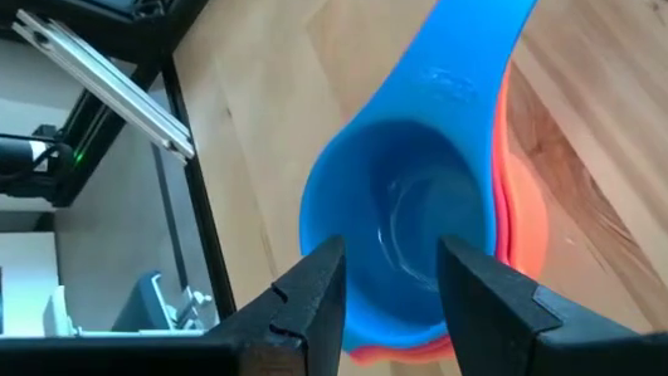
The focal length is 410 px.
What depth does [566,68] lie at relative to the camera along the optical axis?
151 mm

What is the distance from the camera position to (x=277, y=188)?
0.263 meters

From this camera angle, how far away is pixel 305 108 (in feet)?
0.819

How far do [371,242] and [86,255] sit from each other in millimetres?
2817

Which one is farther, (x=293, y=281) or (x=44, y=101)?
(x=44, y=101)

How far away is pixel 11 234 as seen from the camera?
305.2 cm

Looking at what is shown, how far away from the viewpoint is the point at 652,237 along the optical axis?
130 millimetres

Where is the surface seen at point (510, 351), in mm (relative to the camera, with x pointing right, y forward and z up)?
(29, 65, -27)

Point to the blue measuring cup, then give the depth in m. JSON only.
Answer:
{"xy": [406, 223], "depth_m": 0.152}

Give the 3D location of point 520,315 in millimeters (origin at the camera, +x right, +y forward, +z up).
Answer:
(29, 63, -20)

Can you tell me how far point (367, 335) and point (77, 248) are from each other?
2.987 metres

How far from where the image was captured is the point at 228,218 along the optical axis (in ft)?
0.975

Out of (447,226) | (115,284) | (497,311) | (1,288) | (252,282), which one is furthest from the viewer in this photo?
(1,288)

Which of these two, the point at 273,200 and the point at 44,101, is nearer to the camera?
the point at 273,200

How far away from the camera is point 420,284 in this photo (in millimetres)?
147

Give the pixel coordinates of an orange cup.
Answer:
(528, 249)

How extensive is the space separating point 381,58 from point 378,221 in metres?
0.101

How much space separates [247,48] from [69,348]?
0.287 metres

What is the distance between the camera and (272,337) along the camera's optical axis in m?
0.057
